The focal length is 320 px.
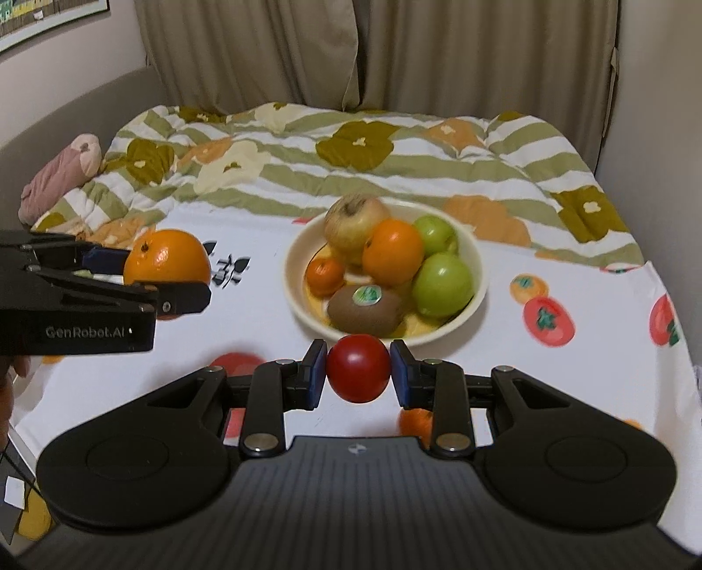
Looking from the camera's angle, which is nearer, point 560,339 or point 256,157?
point 560,339

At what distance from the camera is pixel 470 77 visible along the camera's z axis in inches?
42.43

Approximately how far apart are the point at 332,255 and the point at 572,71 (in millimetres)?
1298

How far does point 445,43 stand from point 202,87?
117.3cm

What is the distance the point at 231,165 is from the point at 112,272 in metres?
0.884

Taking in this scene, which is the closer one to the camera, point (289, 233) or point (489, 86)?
point (289, 233)

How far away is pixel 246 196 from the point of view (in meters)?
0.831

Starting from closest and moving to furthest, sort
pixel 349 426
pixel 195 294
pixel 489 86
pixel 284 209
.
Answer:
pixel 195 294
pixel 349 426
pixel 284 209
pixel 489 86

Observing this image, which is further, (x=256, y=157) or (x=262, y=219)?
(x=256, y=157)

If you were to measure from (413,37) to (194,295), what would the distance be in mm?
1278

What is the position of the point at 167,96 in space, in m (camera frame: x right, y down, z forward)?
(-1.020, -0.944, 1.384)

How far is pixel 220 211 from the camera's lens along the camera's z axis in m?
0.810

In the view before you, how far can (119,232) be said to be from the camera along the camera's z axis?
2.553ft

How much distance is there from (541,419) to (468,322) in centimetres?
24.5

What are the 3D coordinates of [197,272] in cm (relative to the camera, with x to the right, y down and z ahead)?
(-9.3, 0.2, 17.8)

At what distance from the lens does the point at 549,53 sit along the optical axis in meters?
0.898

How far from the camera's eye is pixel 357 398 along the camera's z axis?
0.128 meters

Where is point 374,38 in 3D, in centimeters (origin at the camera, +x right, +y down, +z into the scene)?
(7.2, -86.9, 100.7)

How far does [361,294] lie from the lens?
0.266 meters

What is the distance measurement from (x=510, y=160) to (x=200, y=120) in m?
1.324

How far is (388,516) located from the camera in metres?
0.039

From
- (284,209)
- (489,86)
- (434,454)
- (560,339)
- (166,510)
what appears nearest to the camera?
(166,510)

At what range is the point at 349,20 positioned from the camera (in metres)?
0.890
